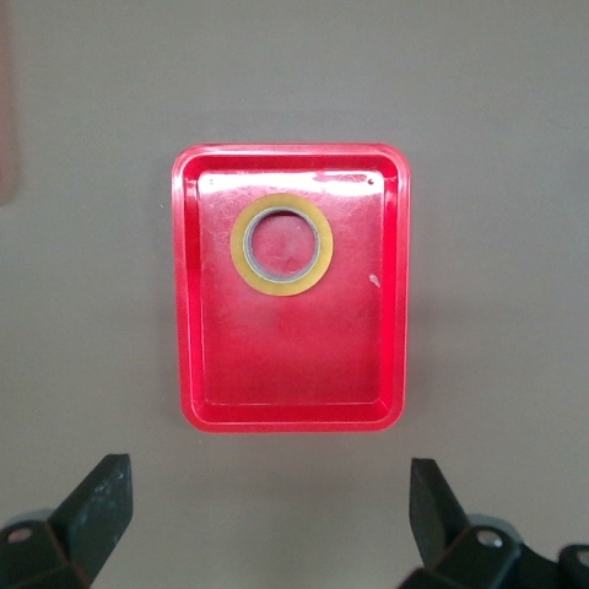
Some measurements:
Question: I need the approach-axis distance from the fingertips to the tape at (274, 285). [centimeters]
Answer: ~38.2 centimeters

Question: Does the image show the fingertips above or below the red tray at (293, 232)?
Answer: below

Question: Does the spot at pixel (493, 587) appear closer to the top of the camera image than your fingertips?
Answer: no

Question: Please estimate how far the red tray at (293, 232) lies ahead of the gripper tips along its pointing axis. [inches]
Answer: ~16.1 inches

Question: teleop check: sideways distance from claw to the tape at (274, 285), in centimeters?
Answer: 2.2 centimeters left

